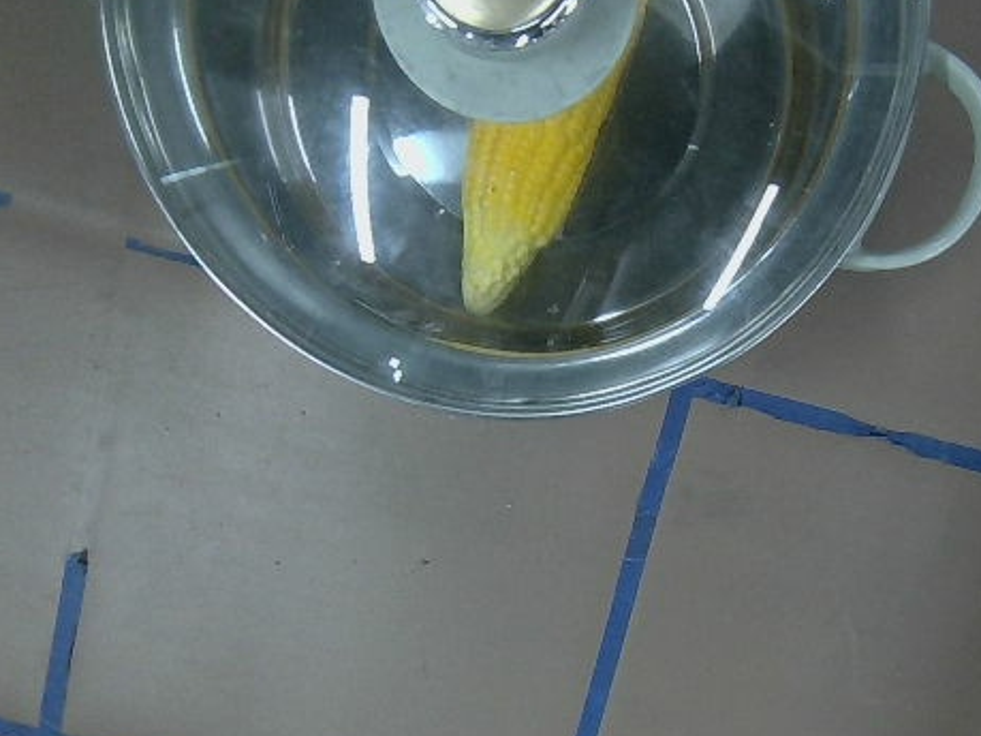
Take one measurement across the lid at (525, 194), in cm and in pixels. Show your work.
Actual span ≈ 22.0 cm
Endpoints: (154, 194), (881, 194)
Span in the image = 881 - 154 = 727 px
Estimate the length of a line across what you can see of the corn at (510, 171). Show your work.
Actual span ≈ 4.0 cm
Endpoints: (468, 155), (576, 196)
Span in the image = √((576 - 468)² + (196 - 155)²) = 116 px
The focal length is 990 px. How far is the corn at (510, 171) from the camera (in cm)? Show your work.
Distance from the camera = focal length × actual span / span in the image = 990 × 4.0 / 116 = 34.1 cm
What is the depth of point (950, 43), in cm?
42.2
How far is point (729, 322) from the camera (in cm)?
31.3
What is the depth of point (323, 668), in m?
0.465
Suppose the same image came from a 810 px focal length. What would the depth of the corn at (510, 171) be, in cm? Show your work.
Distance from the camera = focal length × actual span / span in the image = 810 × 4.0 / 116 = 27.9 cm
